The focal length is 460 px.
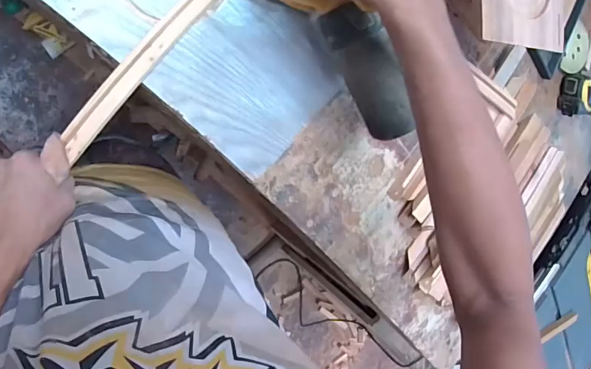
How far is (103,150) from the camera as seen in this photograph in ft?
2.01

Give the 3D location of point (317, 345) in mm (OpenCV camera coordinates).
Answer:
(98, 614, 1711)

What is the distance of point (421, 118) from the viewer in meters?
0.32

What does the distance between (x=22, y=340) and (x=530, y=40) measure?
0.56 m

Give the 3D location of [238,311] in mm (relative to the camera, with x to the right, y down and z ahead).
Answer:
(-40, 90, 320)

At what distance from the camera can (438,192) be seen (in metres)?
0.34

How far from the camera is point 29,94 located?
3.521ft

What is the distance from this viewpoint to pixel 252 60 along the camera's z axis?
1.535 feet

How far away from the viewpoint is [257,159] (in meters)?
0.50

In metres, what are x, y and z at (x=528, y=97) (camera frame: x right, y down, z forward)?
(0.353, -0.141, 0.629)

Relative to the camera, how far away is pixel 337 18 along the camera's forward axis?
0.41 m

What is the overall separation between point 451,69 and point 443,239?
127 mm

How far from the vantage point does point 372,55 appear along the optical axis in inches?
16.12

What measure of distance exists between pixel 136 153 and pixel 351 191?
1.023ft

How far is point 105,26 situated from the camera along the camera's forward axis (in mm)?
391
